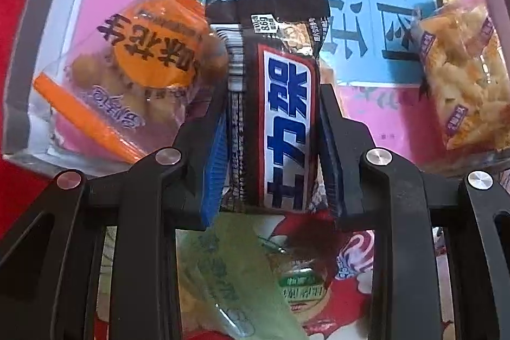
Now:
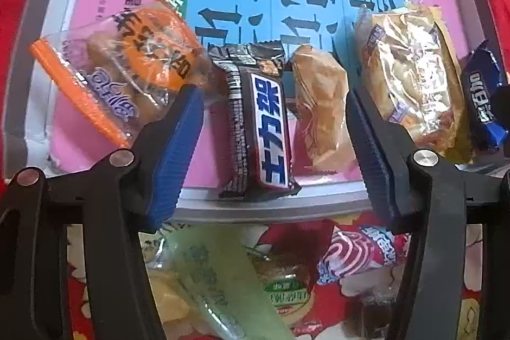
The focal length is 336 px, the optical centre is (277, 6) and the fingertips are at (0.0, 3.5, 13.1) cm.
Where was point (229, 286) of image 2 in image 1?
[239, 279]
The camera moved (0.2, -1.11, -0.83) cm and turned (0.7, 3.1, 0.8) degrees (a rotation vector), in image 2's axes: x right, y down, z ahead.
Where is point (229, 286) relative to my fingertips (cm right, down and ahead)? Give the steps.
Same point in image 1: (239, 279)
Lens distortion: too large to triangulate
Depth ≈ 11.5 cm
Right of the camera ≈ -2.3 cm
Down from the camera ≈ 13.1 cm
From the fingertips = (right, down, depth) − fingertips = (-2.3, 13.1, 11.5) − (0.0, 3.5, 13.1) = (-2.3, 9.6, -1.6) cm
Between the fingers? no
